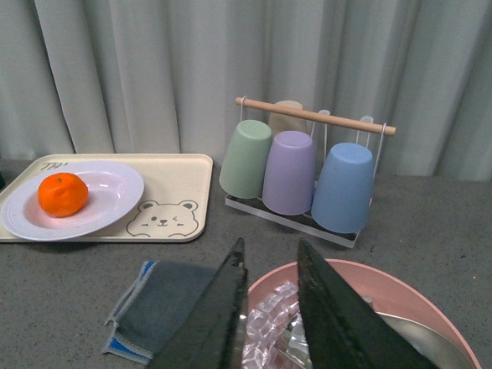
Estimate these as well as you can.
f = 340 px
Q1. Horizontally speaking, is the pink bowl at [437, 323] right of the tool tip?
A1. yes

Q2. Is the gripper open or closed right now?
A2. The gripper looks open, with a gap between its two dark fingers.

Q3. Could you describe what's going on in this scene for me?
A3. A dark gripper hovers over a tabletop near a pink dish holding a shiny metal item and a clear, crinkly packet. Nearby are a folded grey-blue cloth, an orange fruit on a pale plate, and a cream tray with a bear face. Behind them, pastel cups hang upside down on a rack in front of a pale grey curtain-like backdrop.

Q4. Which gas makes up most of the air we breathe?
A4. Nitrogen

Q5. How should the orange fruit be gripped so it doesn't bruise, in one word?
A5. Gently

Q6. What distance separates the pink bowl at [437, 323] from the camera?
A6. roughly 286 millimeters

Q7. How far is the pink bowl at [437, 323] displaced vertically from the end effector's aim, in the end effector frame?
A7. 187 millimeters down

